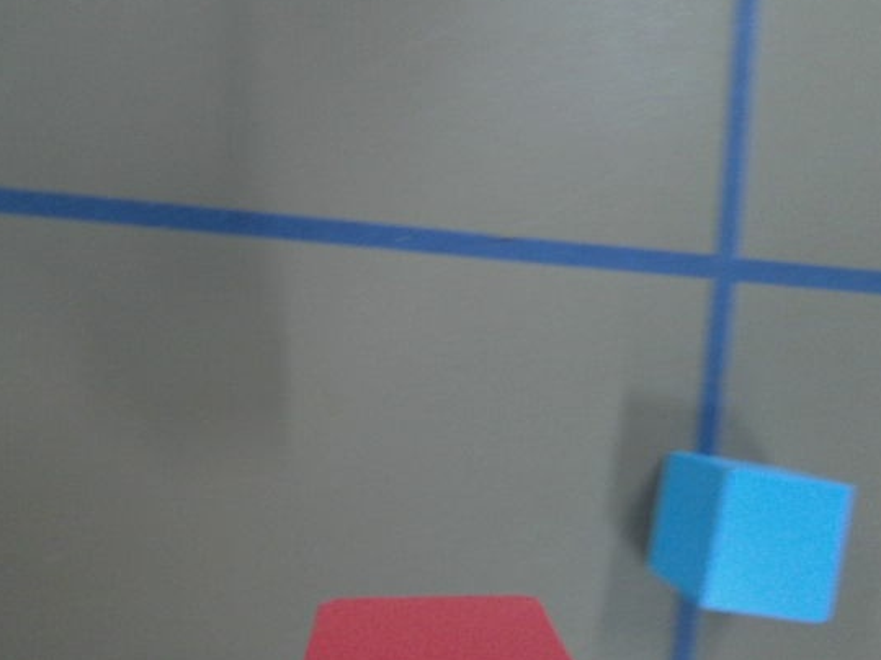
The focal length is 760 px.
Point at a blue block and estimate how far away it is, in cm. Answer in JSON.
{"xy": [747, 536], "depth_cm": 27.2}
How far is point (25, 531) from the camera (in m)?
0.304
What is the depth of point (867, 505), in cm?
33.0
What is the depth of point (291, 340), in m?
0.312
